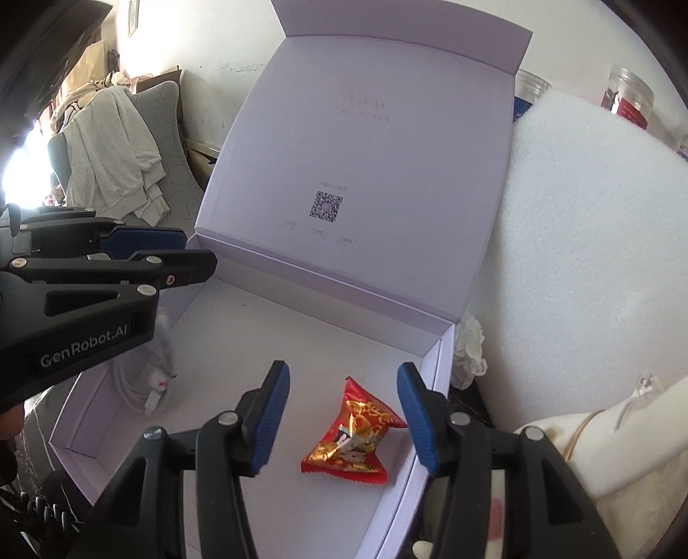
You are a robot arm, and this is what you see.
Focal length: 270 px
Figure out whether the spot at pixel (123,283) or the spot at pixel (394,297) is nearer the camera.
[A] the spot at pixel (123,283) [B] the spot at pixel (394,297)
A
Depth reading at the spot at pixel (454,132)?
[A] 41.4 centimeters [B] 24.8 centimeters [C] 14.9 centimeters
C
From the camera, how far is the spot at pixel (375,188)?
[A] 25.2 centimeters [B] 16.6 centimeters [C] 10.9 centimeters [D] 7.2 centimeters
B
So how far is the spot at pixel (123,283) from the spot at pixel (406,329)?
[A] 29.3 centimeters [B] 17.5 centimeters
B
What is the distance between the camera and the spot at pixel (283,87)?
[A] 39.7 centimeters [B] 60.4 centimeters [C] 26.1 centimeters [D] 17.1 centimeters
D
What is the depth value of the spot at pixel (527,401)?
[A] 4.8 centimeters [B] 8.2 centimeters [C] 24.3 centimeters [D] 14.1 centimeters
D
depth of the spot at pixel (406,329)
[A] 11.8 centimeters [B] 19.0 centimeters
B
